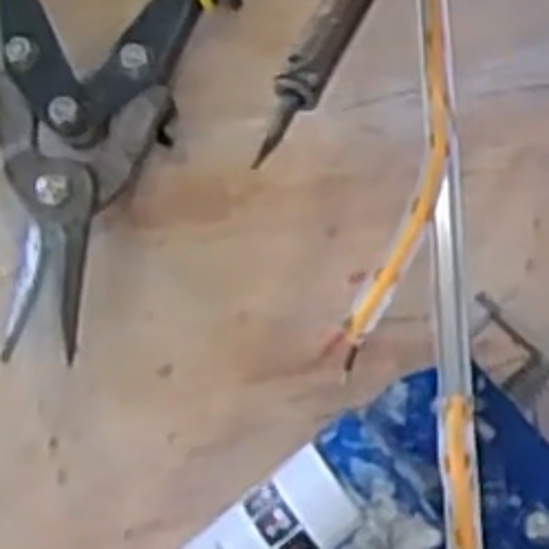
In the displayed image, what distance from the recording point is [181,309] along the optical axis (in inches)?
17.89

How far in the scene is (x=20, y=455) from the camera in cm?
44.7

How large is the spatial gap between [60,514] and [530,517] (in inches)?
6.15

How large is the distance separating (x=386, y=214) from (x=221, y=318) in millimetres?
68

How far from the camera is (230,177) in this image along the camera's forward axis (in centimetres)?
46.4

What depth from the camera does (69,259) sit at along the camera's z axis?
44.1 cm

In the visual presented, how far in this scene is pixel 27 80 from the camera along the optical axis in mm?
458

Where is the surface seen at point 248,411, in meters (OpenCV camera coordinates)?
(-0.009, 0.046, 0.441)

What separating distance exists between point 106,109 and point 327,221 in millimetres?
87

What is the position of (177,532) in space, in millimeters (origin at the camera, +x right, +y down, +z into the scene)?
(-31, 84, 434)

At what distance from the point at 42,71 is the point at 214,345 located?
4.48 inches

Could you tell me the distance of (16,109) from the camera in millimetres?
458

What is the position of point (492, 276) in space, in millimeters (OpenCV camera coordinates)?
(74, 1, 433)

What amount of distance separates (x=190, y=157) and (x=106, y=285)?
2.14 inches

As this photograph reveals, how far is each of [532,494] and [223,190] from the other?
0.512 ft

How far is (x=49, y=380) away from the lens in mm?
451

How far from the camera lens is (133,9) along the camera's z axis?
479 mm

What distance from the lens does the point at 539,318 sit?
429 mm
